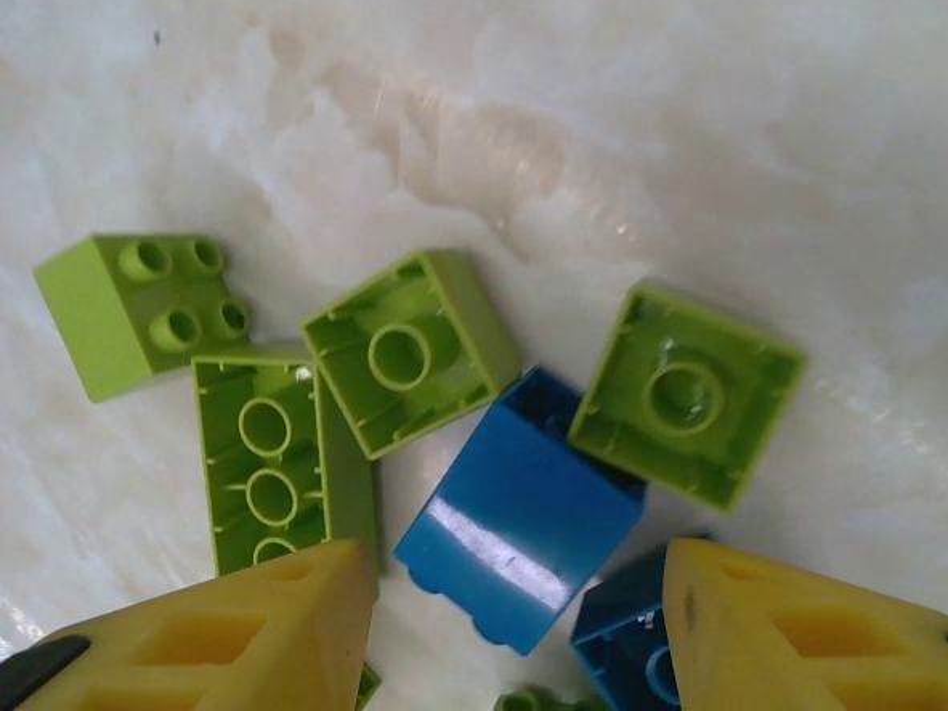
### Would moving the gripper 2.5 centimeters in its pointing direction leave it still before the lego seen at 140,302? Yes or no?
yes

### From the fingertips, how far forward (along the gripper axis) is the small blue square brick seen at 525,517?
17 millimeters

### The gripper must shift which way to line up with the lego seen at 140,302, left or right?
left

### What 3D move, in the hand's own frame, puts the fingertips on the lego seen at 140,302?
left 79 millimeters, up 21 millimeters and forward 53 millimeters

